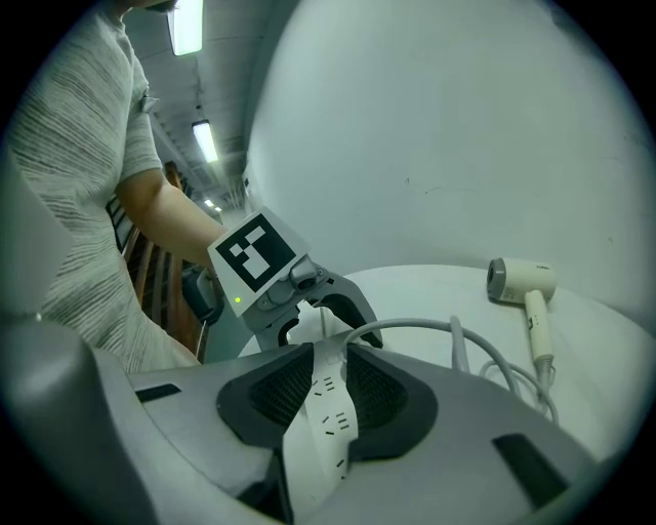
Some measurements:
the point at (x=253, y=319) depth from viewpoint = 140 mm
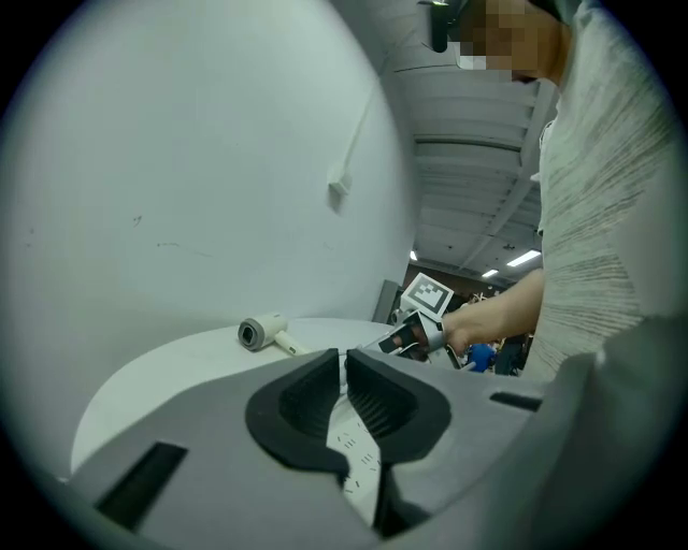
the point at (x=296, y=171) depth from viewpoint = 437 mm
